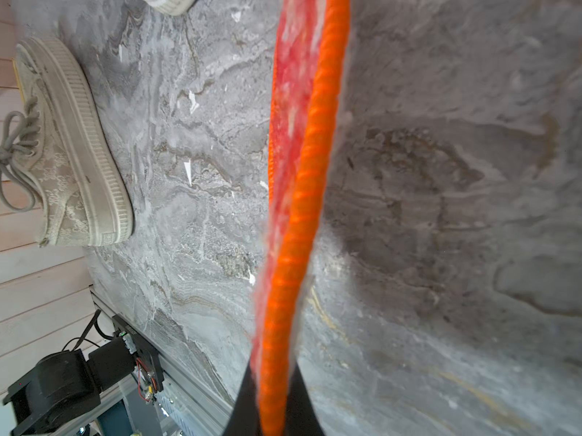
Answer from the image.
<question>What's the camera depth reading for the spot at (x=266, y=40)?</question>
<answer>~12.1 centimetres</answer>
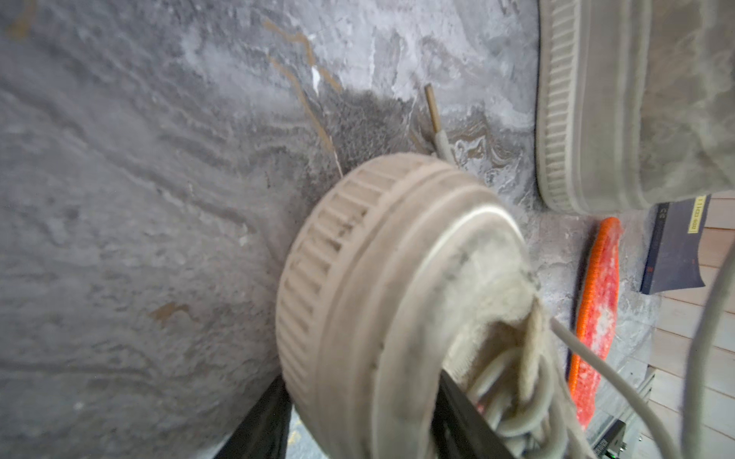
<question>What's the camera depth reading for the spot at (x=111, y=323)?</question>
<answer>~6.5 centimetres</answer>
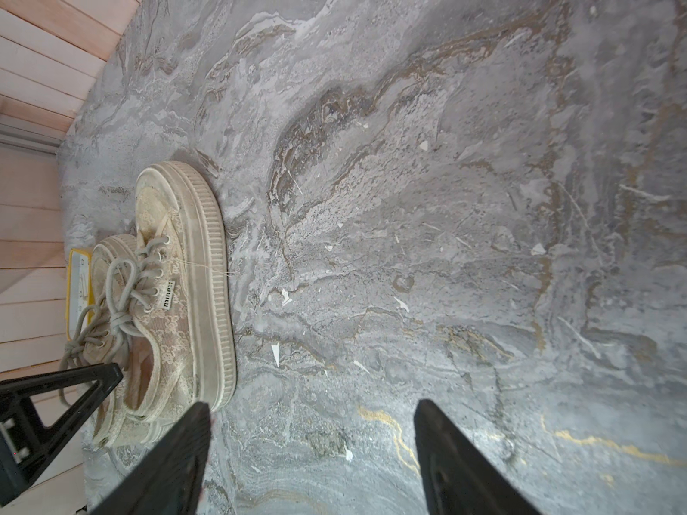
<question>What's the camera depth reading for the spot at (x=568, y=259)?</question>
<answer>~16.3 centimetres</answer>
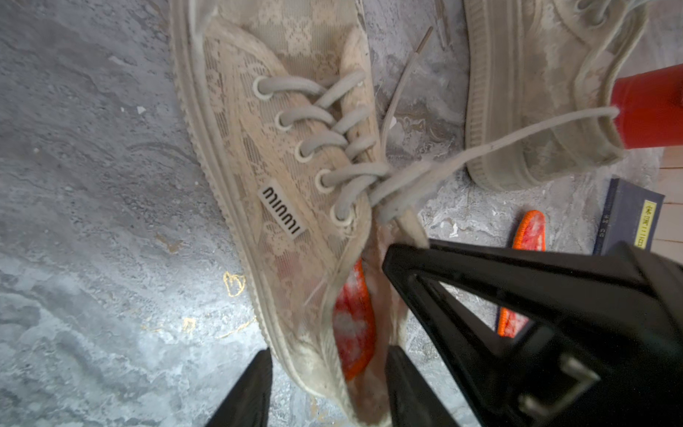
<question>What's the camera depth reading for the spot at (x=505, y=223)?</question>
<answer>~28.0 centimetres</answer>
